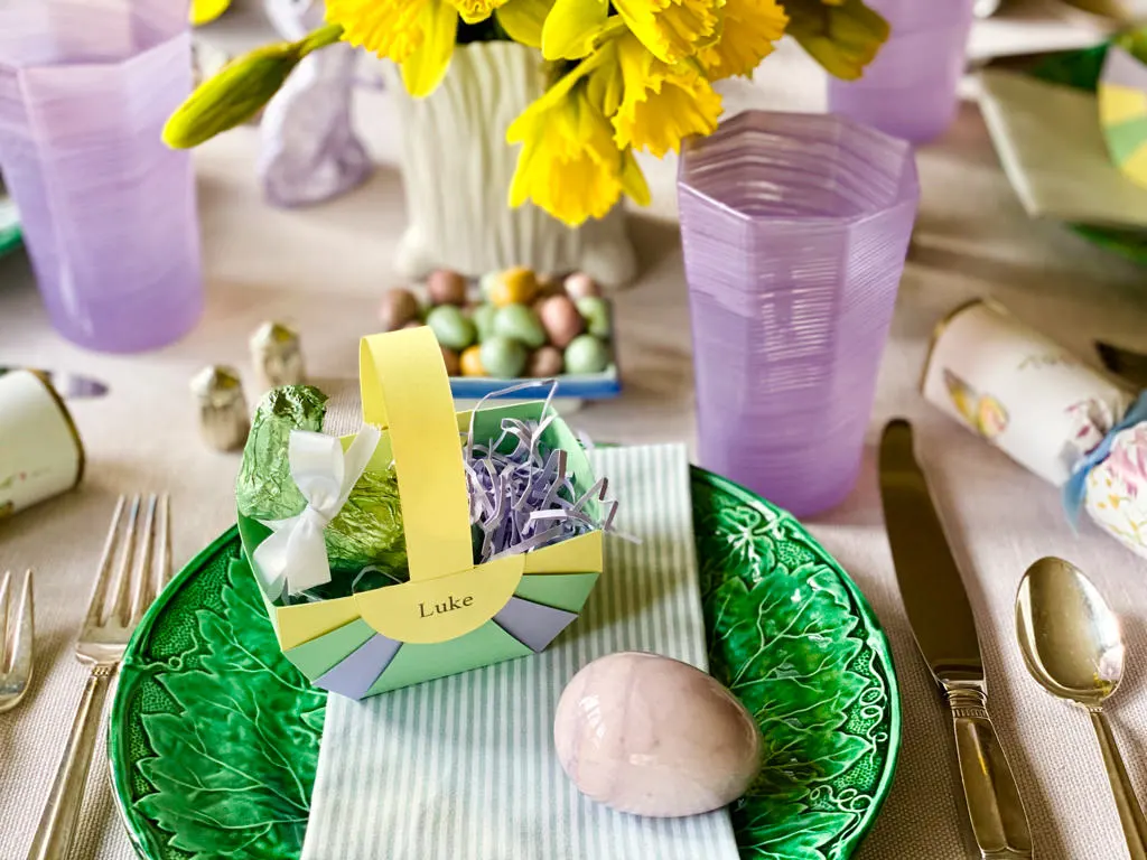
Estimate the actual length of the white ribbed ceramic vase. (in cm) -> 13 cm
Measure the width of the paper easter basket place card from the image. (in cm) -> 10 cm
Work out how long the purple plastic tumbler located at x=792, y=293 is. (in cm) -> 14 cm
